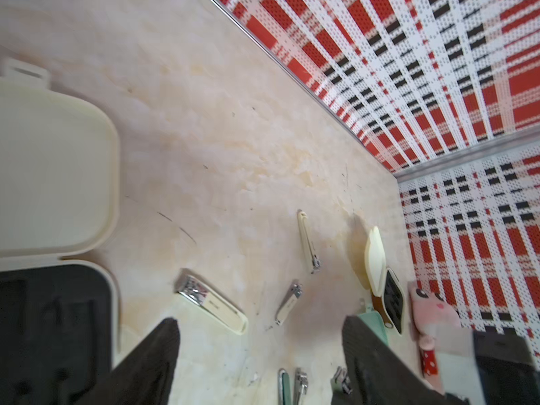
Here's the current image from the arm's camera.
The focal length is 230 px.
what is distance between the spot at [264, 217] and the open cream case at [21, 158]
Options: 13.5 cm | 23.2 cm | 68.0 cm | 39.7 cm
23.2 cm

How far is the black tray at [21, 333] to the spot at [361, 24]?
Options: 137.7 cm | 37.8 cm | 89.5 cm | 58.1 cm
58.1 cm

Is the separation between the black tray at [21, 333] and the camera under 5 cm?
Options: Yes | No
No

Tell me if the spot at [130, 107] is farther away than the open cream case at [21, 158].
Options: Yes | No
Yes

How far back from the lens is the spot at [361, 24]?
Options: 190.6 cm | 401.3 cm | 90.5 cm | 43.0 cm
43.0 cm

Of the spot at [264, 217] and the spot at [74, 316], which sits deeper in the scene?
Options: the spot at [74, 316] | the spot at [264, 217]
the spot at [264, 217]

